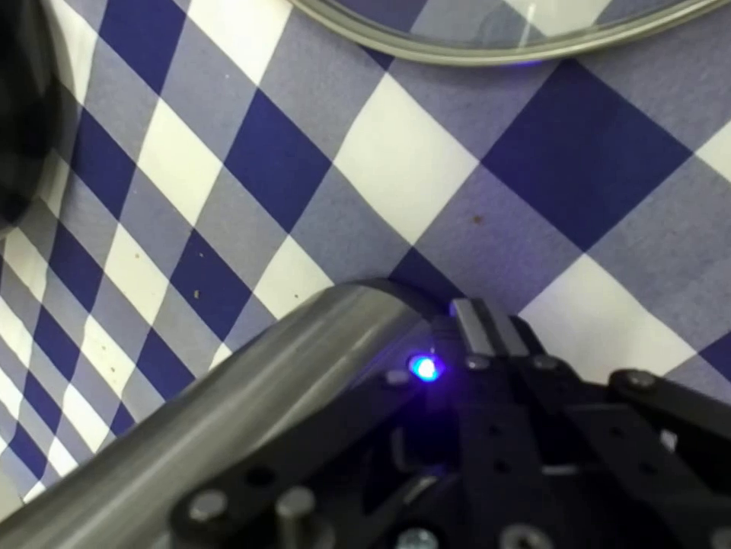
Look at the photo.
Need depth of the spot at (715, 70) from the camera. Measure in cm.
Depth: 15 centimeters.
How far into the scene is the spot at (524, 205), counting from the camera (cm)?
Close to 19 centimeters.
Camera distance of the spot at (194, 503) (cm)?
Roughly 8 centimeters.
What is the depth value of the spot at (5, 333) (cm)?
I'd say 44 centimeters.
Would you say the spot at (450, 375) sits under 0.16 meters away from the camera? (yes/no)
Yes.
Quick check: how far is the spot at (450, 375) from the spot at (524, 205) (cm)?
Roughly 8 centimeters.
